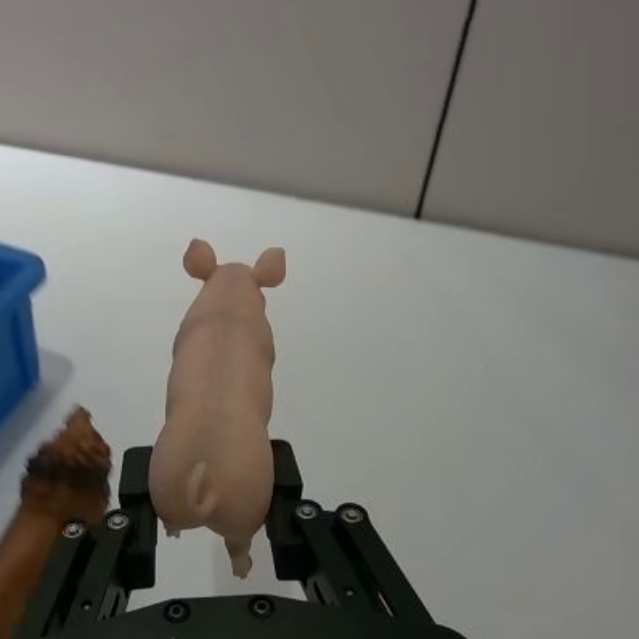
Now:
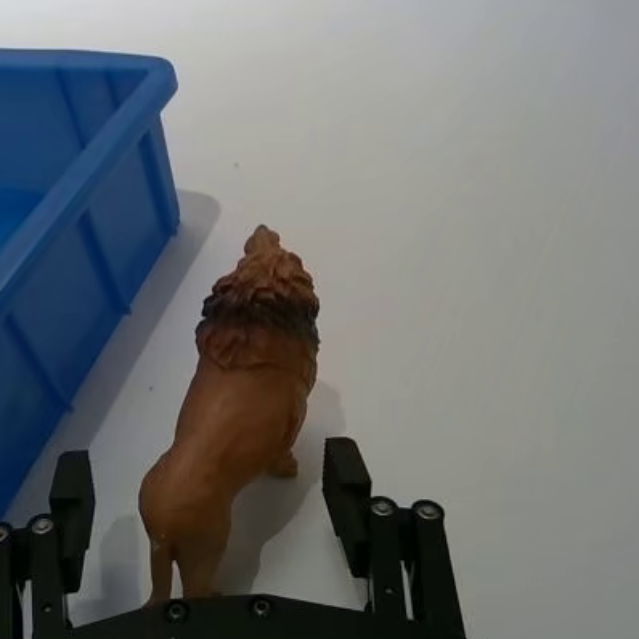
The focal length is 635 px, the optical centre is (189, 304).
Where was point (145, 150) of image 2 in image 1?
[14, 324]
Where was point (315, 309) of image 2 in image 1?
[107, 472]
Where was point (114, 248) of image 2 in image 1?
out of view
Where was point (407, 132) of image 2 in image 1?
hidden
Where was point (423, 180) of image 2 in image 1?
hidden
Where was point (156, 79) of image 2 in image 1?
[29, 272]
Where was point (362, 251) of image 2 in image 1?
hidden
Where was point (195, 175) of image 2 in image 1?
[59, 339]
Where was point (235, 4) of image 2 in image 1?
[122, 192]
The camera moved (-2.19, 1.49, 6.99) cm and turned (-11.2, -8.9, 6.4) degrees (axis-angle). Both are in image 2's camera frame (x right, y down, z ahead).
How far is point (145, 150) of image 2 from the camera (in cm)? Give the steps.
In image 1: (14, 324)
Lens distortion: small
Corrected for the turn = (14, 324) rotated by (11.2, 8.9, -6.4) degrees = (112, 214)
Shift in y = 214 - 150 = 64 px
Pixels from centre = 214 - 304 = -90 px
Depth = (focal length · move down - pixels from centre · move ahead) / shift = (635 · 1.49 - (-90) · 6.99) / 64 = (946.15 - (-629.1)) / 64 = 1575.25 / 64 = 24.6 cm
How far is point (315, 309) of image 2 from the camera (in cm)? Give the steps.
In image 1: (107, 472)
Lens distortion: small
Corrected for the turn = (107, 472) rotated by (11.2, 8.9, -6.4) degrees = (219, 346)
Shift in x = 219 - 315 = -96 px
Pixels from centre = 219 - 189 = 30 px
Depth = (focal length · move right - pixels from centre · move ahead) / shift = (635 · (-2.19) - 30 · 6.99) / (-96) = (-1390.65 - 209.7) / (-96) = -1600.35 / (-96) = 16.7 cm
